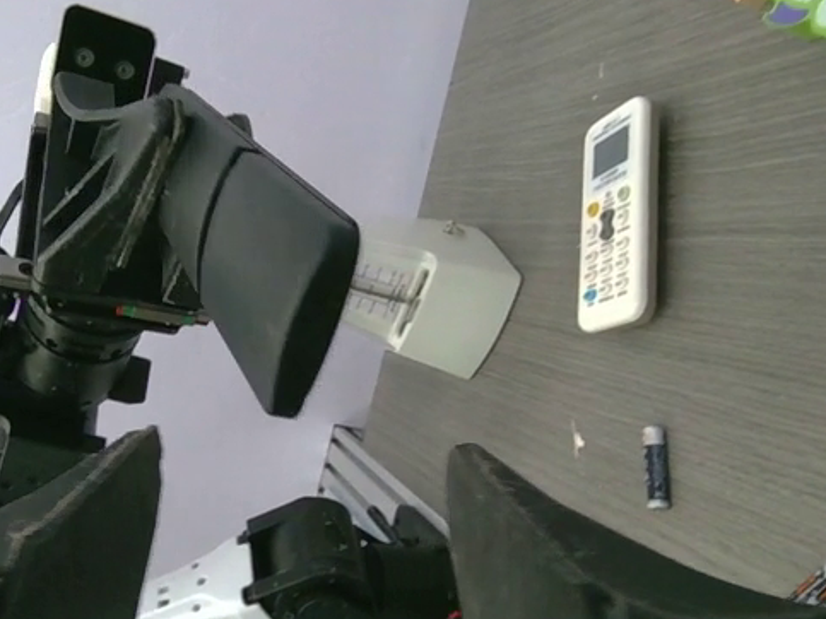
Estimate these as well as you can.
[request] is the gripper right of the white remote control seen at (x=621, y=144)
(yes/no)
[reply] No
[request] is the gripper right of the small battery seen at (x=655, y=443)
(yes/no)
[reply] No
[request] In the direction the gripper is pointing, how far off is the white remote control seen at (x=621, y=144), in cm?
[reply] 28.3
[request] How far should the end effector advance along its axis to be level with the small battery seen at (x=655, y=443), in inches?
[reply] 5.1
